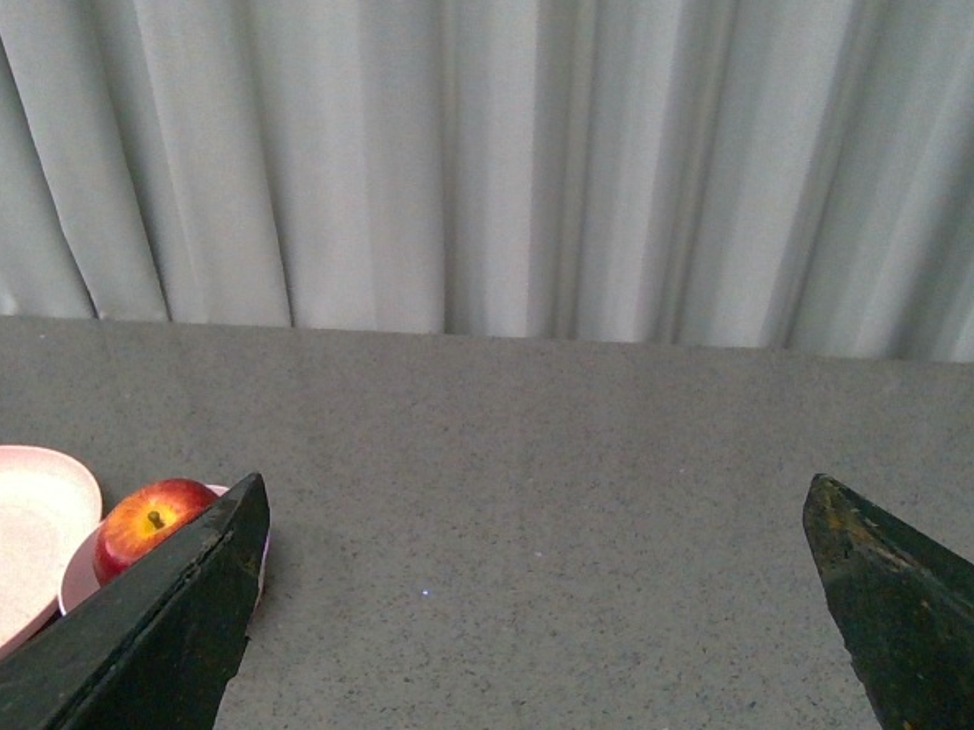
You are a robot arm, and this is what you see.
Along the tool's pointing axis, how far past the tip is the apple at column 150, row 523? 0.189 meters.
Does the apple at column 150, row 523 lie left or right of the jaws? Left.
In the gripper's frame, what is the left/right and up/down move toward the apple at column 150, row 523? 0.188 meters to the left, 0.201 meters down.
